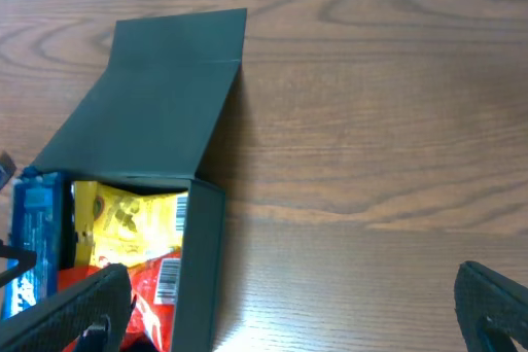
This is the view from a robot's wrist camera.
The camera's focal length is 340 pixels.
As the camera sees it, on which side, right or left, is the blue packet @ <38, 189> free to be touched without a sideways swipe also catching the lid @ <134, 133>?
left

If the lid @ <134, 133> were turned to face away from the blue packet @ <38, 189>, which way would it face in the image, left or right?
right

